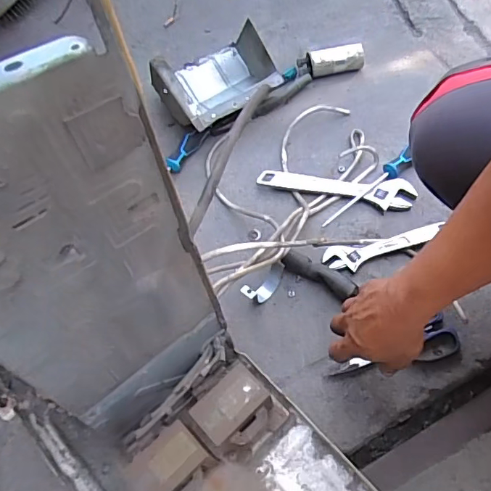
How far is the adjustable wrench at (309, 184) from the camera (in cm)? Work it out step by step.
Edge pixels: (258, 184), (418, 195)
Physical size across the view ≈ 25.3 cm
Apparent size = √((418 - 258)² + (195 - 184)²) = 160 px
Focal length ≈ 470 px
Distance = focal length · physical size / apparent size = 470 · 25.3 / 160 = 74.3 cm
